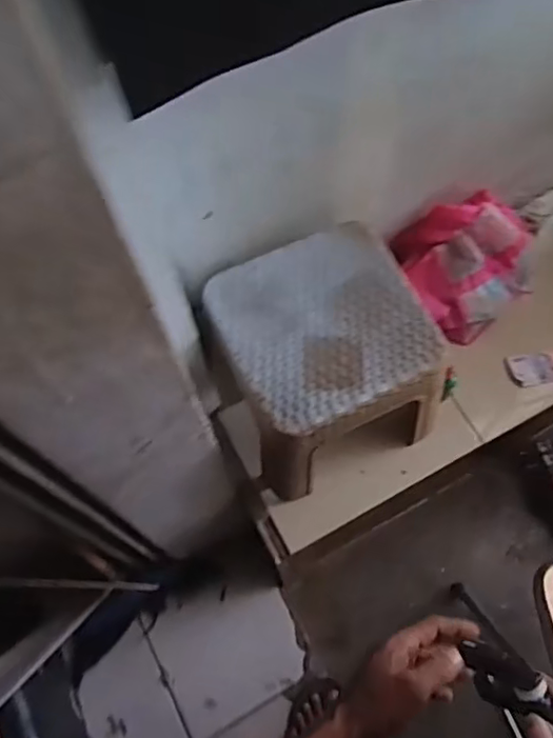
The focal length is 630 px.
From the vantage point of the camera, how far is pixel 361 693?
48.8 centimetres

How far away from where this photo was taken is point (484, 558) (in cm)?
137.2

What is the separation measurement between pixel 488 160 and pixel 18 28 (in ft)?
3.063

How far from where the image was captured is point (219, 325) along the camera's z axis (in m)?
0.884

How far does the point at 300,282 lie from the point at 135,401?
14.60 inches

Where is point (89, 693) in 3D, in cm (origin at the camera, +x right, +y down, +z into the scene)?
(-34.7, 61.1, 122.8)

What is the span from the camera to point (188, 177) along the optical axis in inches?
30.91

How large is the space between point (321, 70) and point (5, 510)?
31.73 inches

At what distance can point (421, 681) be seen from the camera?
1.603 feet

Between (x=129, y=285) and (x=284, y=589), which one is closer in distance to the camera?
(x=129, y=285)

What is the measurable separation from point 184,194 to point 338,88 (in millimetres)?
249

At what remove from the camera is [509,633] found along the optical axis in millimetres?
1236

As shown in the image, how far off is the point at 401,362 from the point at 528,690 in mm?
500

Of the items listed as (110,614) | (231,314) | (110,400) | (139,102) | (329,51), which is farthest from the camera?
(110,614)

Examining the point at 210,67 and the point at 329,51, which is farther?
the point at 329,51

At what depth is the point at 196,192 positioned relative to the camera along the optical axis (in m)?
0.810

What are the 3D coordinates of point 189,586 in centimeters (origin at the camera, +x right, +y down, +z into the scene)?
(-17.4, 44.9, 132.6)

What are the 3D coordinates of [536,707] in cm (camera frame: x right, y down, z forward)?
(17.2, 22.3, 40.5)

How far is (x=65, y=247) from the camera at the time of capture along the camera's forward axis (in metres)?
0.417

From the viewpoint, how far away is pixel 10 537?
3.458ft

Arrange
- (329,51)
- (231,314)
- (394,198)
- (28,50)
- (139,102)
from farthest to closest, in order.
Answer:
(394,198) > (231,314) > (329,51) > (139,102) > (28,50)

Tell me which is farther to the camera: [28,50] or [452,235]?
[452,235]

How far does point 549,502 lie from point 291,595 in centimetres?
60.4
